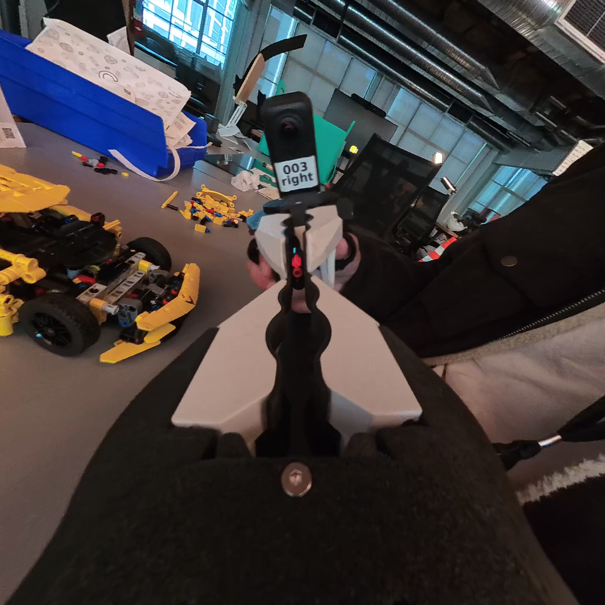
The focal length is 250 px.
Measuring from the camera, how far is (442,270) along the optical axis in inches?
14.79

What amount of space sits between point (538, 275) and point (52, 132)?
0.746 meters

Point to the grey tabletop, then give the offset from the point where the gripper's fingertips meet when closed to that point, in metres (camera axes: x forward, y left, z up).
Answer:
(98, 409), offset (0.006, 0.127, -0.081)

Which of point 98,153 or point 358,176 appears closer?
point 98,153

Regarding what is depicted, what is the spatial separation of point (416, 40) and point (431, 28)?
0.342 meters

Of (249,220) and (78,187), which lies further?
(78,187)

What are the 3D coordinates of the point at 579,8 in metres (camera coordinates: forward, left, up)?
(2.299, -2.507, 2.661)

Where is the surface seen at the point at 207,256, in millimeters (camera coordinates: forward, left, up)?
(346, 130, 63)

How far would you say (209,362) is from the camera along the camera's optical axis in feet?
0.263

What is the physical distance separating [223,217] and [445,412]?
18.11 inches

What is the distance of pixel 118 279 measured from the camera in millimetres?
206

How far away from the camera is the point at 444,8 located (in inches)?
144.53

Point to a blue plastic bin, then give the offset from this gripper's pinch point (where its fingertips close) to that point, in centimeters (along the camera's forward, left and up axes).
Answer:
[82,111], offset (26.3, 36.1, 29.8)

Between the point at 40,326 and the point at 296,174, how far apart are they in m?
0.234

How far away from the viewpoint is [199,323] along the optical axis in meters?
0.248

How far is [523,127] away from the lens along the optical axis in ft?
15.272

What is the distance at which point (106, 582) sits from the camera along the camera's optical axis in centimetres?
3.8

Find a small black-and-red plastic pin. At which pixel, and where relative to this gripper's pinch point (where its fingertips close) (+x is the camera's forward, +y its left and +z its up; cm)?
(296, 268), offset (-1.1, 0.3, 0.4)

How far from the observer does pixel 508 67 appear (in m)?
3.937

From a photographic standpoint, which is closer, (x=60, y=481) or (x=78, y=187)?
(x=60, y=481)
